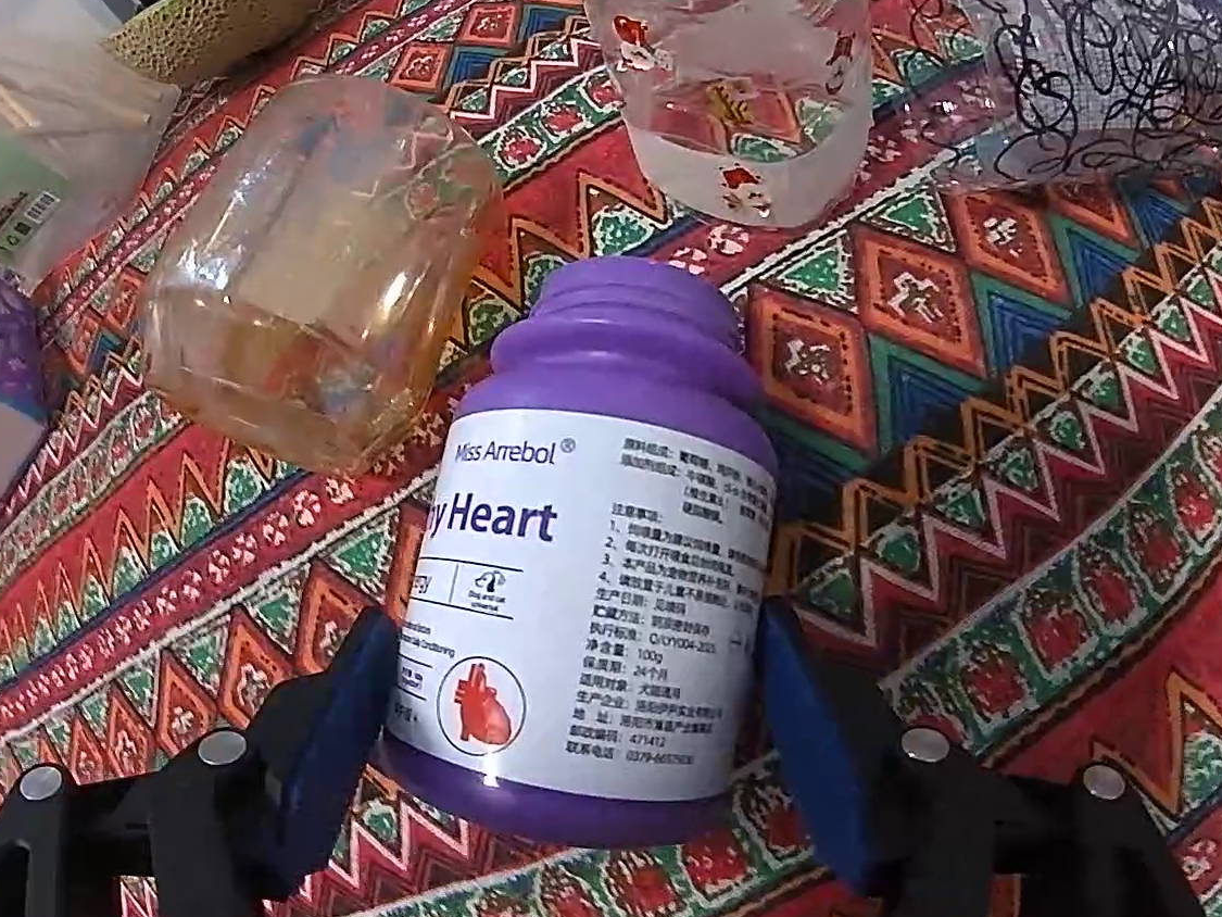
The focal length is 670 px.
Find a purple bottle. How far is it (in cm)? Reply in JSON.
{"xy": [588, 564], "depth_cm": 9.4}
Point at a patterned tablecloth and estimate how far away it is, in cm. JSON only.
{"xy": [1066, 586], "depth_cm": 11.7}
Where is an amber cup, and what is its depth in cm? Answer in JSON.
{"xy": [316, 271], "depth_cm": 13.2}
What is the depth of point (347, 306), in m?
0.136
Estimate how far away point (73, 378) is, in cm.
26.6
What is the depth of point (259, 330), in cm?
12.9
